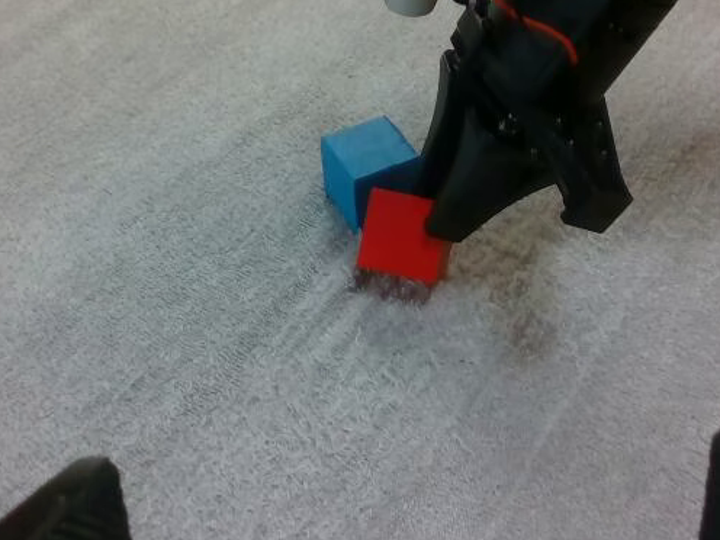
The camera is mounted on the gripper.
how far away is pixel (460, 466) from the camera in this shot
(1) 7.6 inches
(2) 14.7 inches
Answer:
(2) 14.7 inches
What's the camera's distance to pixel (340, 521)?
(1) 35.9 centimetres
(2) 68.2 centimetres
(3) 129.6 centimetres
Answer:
(1) 35.9 centimetres
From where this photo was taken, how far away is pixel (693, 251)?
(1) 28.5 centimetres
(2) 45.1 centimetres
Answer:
(2) 45.1 centimetres
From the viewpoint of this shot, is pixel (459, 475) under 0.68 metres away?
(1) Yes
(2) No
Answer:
(1) Yes
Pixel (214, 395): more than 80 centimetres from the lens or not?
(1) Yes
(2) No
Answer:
(2) No
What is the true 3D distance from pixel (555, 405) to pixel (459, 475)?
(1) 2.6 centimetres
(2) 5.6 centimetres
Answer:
(2) 5.6 centimetres
